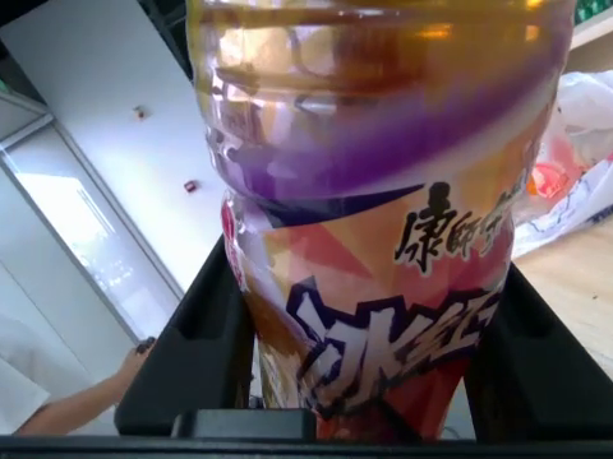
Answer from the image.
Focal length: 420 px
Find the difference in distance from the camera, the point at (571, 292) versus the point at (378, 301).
about 322 millimeters

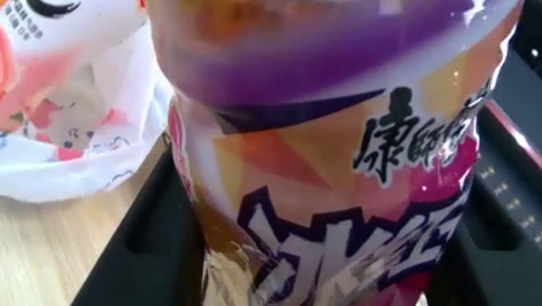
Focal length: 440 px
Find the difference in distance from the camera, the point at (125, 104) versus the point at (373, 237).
about 317 millimeters

